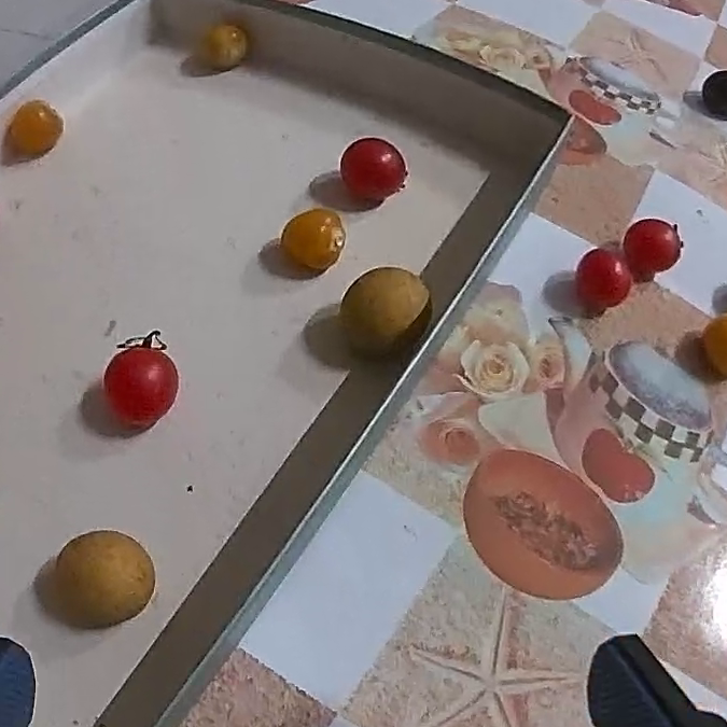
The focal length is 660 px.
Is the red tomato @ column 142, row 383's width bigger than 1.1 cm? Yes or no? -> yes
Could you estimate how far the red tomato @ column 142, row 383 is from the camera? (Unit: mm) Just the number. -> 184
